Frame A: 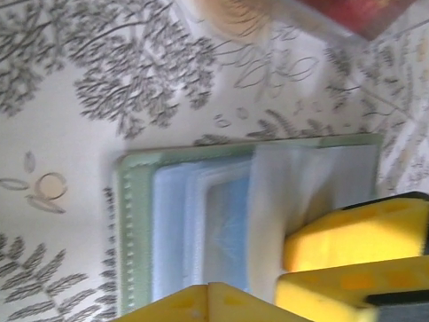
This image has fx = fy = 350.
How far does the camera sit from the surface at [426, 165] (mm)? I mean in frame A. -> about 264 millimetres
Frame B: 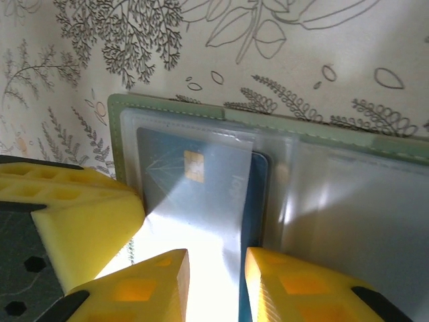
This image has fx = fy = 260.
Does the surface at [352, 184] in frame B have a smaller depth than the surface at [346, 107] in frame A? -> yes
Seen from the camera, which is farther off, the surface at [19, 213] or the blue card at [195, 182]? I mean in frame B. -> the blue card at [195, 182]
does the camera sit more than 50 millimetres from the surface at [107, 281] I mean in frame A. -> yes
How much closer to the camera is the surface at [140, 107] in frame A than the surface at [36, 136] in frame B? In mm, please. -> 82 millimetres
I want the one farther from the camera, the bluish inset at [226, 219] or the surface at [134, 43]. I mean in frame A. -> the bluish inset at [226, 219]
